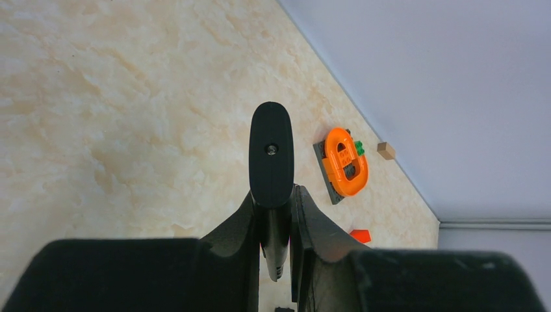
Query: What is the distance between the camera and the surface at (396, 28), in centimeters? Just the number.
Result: 53.1
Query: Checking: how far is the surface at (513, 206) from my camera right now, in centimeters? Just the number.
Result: 80.7
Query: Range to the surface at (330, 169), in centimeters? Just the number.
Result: 54.8
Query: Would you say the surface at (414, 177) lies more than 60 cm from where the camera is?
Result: yep
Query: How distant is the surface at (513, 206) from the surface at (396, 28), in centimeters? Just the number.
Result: 66.1
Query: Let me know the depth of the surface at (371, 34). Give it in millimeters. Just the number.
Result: 558
